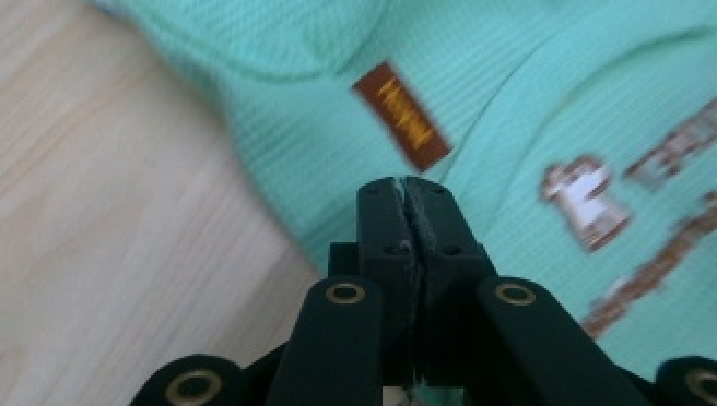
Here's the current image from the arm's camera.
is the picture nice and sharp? no, it's rather soft and blurry.
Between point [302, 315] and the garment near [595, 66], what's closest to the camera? point [302, 315]
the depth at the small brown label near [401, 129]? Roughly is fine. 10 centimeters
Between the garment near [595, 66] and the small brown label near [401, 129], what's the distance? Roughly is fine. 5 centimeters
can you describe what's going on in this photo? a black gripper with its fingers together is over a mint green, ribbed piece of fabric that looks like clothing. the fabric has a small brown tag and some brown and white decoration on it, and it's lying on a pale wood-look surface.
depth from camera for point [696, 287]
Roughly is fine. 10 centimeters
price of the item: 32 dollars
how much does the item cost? it costs 32 dollars.
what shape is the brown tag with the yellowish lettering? a rectangle
